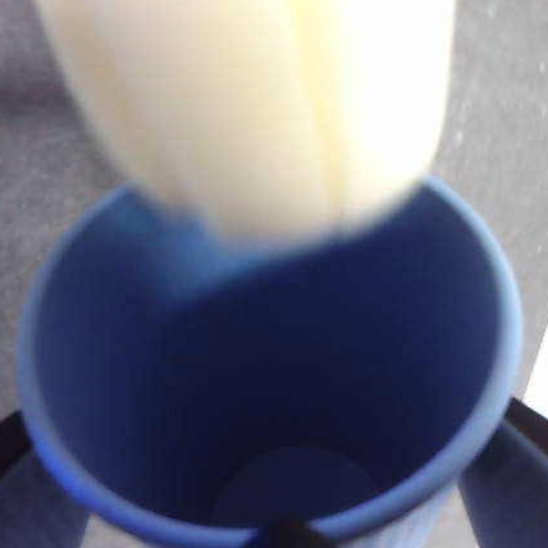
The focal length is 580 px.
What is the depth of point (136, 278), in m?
0.114
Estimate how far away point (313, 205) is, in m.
0.110
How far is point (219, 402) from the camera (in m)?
0.148
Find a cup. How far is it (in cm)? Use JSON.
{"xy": [215, 389], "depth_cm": 14.5}
